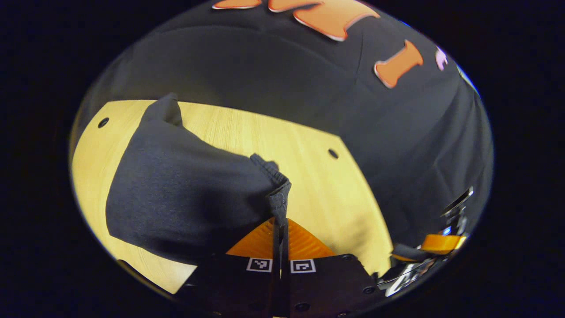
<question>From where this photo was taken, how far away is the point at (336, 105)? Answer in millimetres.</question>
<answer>Roughly 387 millimetres</answer>
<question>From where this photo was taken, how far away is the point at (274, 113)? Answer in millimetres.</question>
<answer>Roughly 445 millimetres</answer>
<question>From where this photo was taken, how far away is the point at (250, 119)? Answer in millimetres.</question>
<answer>Roughly 405 millimetres</answer>
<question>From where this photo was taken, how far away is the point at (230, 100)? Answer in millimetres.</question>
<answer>Roughly 375 millimetres</answer>
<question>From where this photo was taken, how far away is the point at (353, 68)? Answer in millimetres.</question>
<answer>Roughly 244 millimetres</answer>
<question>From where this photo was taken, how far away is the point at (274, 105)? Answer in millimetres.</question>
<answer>Roughly 412 millimetres</answer>
